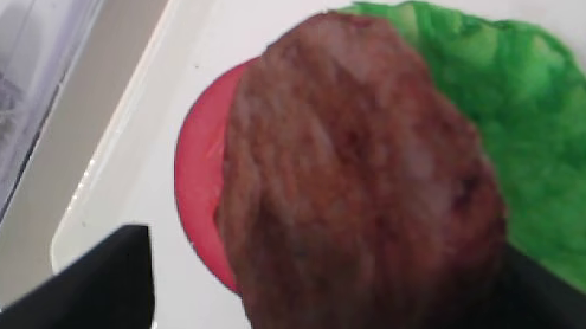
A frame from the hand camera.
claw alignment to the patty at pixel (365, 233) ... 1.1 cm to the right and 1.9 cm up
